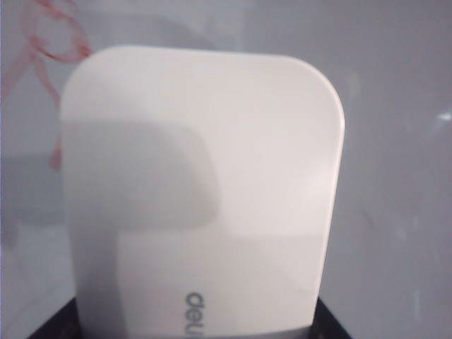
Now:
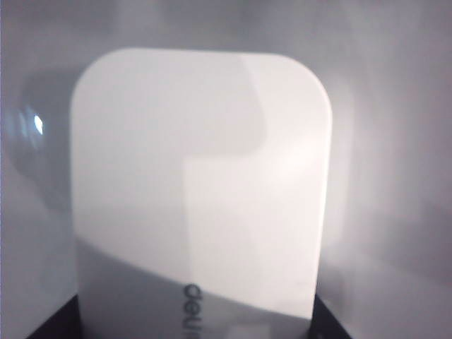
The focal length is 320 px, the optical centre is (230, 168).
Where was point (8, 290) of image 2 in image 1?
out of view
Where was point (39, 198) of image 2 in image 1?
out of view
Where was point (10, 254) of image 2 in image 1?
out of view
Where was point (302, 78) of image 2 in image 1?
moved
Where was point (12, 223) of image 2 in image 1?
out of view
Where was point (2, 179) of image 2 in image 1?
out of view
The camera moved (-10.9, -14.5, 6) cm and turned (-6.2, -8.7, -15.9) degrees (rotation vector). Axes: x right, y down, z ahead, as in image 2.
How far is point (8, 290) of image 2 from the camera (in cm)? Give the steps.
In image 1: out of view, so can't triangulate
Depth ≈ 14.8 cm
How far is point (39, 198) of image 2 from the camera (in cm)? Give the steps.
In image 1: out of view, so can't triangulate
Depth ≈ 14.2 cm
